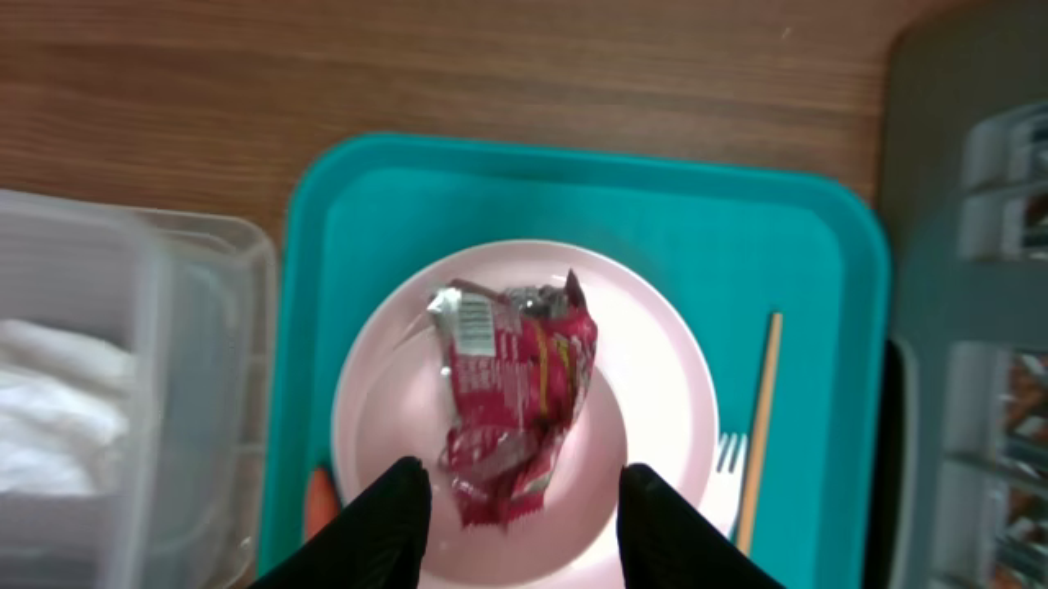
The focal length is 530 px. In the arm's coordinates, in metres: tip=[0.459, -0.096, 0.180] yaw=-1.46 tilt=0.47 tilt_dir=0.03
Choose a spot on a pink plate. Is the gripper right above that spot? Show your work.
Pink plate: pixel (649, 414)
Spot straight below the gripper: (509, 367)
Offset right in the image ~ 0.070 m
Offset up in the image ~ -0.022 m
Image right, in the arm's axes = (cos(yaw), sin(yaw)) = (cos(-1.46), sin(-1.46)) = (0.111, -0.994)
Image up, in the arm's axes = (-sin(yaw), cos(yaw)) = (0.994, 0.111)
Move = offset right * image right + offset up * image up = 0.070 * (0.111, -0.994) + (-0.022) * (0.994, 0.111) = (-0.014, -0.072) m
New position = tip + move = (0.459, -0.096) + (-0.014, -0.072) = (0.445, -0.168) m
Distance to move = sqrt((-0.014)**2 + (-0.072)**2) = 0.073 m
Lined up (within 0.02 m)? 0.073 >= 0.02, so no
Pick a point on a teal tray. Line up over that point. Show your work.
Teal tray: pixel (750, 242)
Spot straight below the gripper: (509, 367)
Offset right in the image ~ 0.126 m
Offset up in the image ~ 0.066 m
Image right, in the arm's axes = (cos(yaw), sin(yaw)) = (cos(-1.46), sin(-1.46)) = (0.111, -0.994)
Image up, in the arm's axes = (-sin(yaw), cos(yaw)) = (0.994, 0.111)
Move = offset right * image right + offset up * image up = 0.126 * (0.111, -0.994) + 0.066 * (0.994, 0.111) = (0.080, -0.118) m
New position = tip + move = (0.459, -0.096) + (0.080, -0.118) = (0.539, -0.214) m
Distance to move = sqrt(0.080**2 + (-0.118)**2) = 0.143 m
Lined up before moving (within 0.02 m)? 0.143 >= 0.02, so no
